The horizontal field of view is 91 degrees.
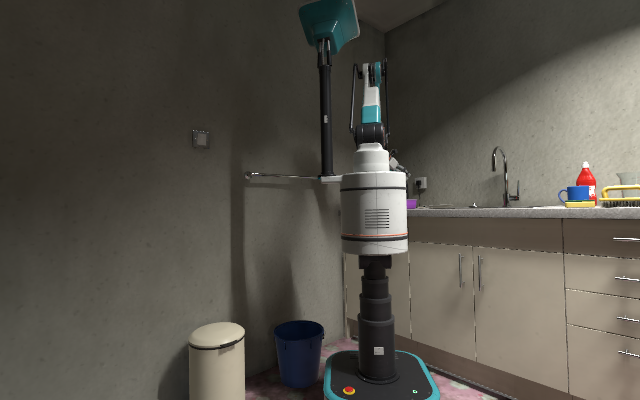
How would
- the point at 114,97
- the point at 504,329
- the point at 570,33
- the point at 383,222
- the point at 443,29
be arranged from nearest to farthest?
the point at 383,222 → the point at 114,97 → the point at 504,329 → the point at 570,33 → the point at 443,29

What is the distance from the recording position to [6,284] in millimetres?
1123

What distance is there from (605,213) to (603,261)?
0.19m

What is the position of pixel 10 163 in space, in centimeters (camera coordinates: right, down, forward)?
(-112.4, -13.3, 113.9)

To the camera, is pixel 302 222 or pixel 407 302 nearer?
pixel 407 302

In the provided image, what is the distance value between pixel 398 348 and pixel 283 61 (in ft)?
6.36

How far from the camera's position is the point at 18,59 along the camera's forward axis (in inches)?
45.72

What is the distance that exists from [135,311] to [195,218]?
48.1cm

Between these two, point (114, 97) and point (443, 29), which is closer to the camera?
point (114, 97)

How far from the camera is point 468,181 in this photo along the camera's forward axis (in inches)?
84.64

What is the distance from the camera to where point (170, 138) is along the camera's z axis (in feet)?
4.94

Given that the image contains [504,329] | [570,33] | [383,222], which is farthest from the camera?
[570,33]

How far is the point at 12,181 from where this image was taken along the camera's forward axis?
3.744 ft

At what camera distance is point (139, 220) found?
4.620 feet

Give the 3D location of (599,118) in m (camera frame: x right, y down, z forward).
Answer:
(1.465, -0.427, 1.644)

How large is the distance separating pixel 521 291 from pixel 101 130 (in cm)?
195.7

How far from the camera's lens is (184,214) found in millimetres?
1538

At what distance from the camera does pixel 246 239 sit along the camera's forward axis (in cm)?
175.7

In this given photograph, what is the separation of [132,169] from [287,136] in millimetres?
889

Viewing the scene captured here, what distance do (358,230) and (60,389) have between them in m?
1.31

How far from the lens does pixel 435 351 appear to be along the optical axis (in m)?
1.78

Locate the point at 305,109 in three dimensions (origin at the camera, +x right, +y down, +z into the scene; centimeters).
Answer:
(-9.6, -59.7, 206.9)
